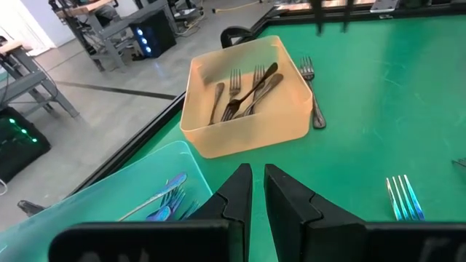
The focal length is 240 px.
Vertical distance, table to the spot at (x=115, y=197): 35 millimetres.
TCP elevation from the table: 166 millimetres.
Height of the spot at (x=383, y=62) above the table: 0 millimetres.
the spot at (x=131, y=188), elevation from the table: 36 millimetres.
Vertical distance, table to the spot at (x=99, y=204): 36 millimetres.
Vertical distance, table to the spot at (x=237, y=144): 19 millimetres.
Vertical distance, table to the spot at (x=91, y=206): 38 millimetres.
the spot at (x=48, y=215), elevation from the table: 56 millimetres.
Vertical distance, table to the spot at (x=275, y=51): 37 millimetres.
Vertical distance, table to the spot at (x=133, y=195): 25 millimetres.
